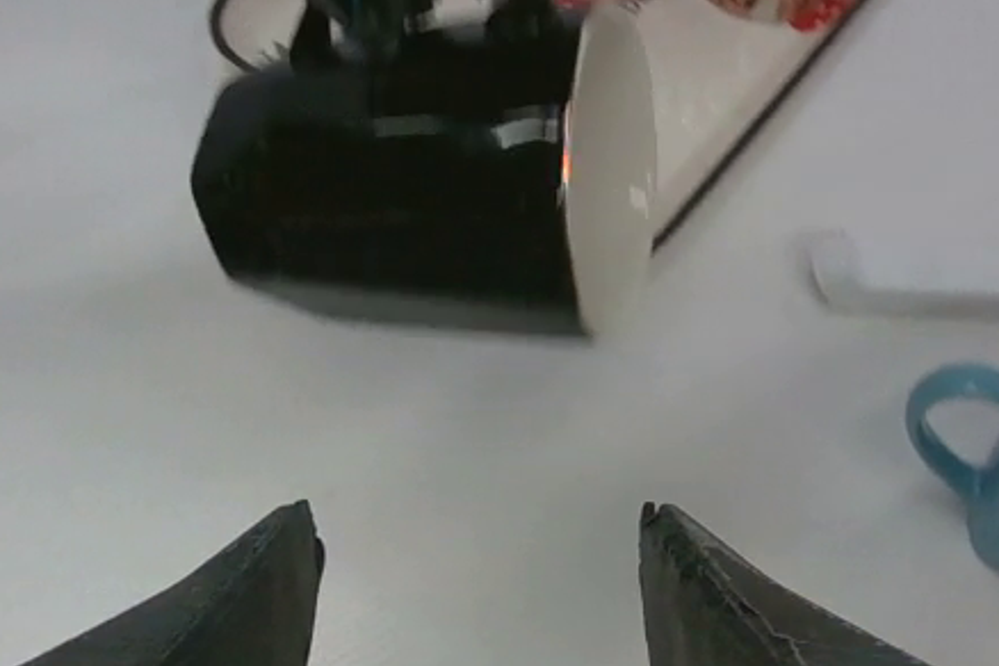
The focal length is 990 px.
Input: how far left or right do the fingers have to go to be in line with the strawberry-printed tray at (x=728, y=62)
Output: 131 mm right
Input: I want to know how far the strawberry-printed tray is from the camera.
Output: approximately 522 mm
